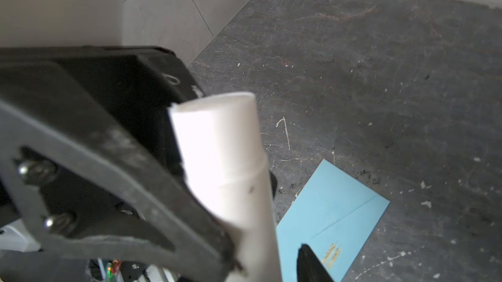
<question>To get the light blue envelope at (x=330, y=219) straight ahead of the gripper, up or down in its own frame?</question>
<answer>down</answer>
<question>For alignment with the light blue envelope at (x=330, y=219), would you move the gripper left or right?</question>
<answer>right</answer>
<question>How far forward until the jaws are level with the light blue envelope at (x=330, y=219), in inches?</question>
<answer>6.2</answer>
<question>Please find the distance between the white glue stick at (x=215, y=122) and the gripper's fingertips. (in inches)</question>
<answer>2.8</answer>
